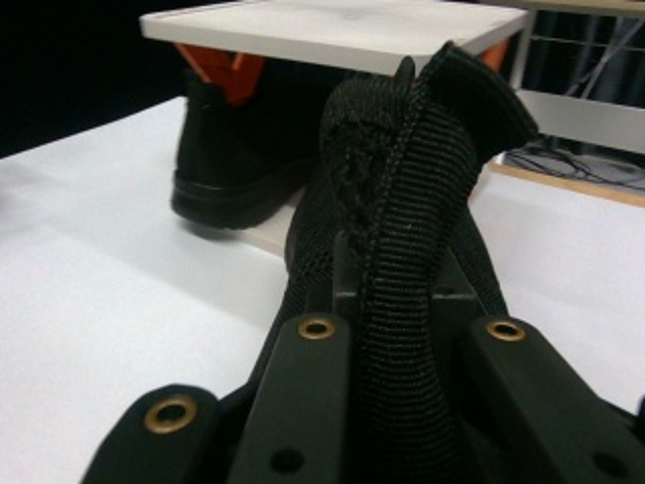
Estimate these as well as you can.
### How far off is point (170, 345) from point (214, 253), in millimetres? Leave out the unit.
104

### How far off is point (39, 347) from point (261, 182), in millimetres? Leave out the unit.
200

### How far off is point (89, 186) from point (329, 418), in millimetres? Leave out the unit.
493

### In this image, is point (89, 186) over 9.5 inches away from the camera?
Yes.

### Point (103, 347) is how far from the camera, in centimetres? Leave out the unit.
28.9

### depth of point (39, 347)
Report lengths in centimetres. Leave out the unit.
28.8

